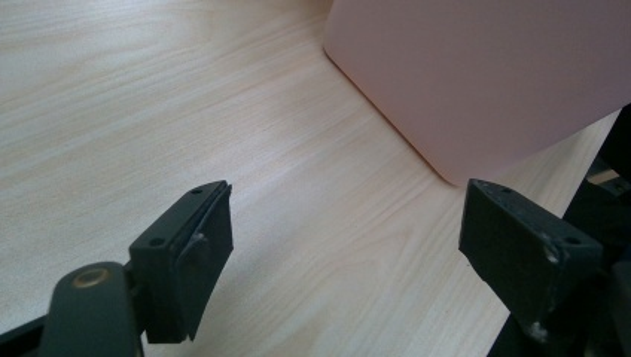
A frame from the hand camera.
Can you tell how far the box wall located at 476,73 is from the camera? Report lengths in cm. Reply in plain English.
About 15.9cm from the camera.

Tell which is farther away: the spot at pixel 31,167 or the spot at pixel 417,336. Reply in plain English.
I'd go with the spot at pixel 417,336.

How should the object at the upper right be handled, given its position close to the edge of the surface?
It should be gripped securely and moved away from the edge so that it does not fall.

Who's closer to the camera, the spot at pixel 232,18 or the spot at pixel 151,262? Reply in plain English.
That's the spot at pixel 151,262.

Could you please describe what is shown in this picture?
Two black gripper jaws are positioned over a light wood-grain surface, on which a smooth pink, box-like object with rounded corners rests near the upper right.

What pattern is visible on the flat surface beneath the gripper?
It displays a pale wood-grain pattern.

